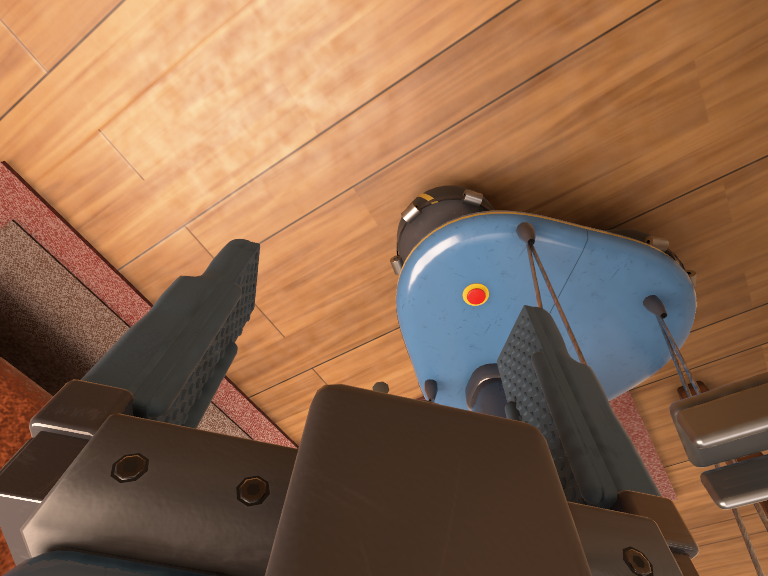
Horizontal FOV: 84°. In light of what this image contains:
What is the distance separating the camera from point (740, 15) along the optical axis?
2.528 feet

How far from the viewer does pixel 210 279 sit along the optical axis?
0.397 ft

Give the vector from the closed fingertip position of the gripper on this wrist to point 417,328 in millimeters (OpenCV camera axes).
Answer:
(64, 72, 673)

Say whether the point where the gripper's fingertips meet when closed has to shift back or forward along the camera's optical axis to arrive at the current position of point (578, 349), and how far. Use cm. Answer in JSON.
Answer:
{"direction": "forward", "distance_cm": 37.7}

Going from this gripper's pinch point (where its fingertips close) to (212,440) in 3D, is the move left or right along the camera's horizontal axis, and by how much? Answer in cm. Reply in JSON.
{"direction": "left", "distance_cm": 2.8}

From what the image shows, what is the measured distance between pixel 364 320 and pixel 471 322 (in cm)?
40.7

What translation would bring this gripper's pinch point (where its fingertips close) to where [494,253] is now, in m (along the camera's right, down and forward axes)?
(0.190, -0.066, 0.582)

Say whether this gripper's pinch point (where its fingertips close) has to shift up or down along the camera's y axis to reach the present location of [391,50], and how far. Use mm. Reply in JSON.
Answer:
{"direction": "up", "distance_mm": 465}

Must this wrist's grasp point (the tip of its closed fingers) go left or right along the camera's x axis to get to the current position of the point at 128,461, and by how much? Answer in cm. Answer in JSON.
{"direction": "left", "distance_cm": 3.8}

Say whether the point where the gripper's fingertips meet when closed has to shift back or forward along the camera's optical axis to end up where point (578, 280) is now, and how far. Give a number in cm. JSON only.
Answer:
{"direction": "forward", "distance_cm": 60.1}

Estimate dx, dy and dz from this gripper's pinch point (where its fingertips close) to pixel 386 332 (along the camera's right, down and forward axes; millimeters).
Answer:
(6, 115, 1018)

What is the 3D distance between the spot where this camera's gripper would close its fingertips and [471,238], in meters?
0.597

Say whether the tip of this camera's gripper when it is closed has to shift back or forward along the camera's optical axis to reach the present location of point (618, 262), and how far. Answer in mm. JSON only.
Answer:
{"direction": "forward", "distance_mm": 579}

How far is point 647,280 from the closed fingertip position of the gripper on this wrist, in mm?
752

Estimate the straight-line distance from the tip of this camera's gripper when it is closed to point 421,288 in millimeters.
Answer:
630

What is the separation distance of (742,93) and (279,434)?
1453 mm

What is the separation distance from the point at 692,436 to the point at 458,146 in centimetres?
80.8

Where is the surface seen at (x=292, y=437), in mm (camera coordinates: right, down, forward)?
(-302, 494, 1418)

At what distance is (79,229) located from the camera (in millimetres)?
1062

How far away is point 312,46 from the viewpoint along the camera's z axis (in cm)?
83.1
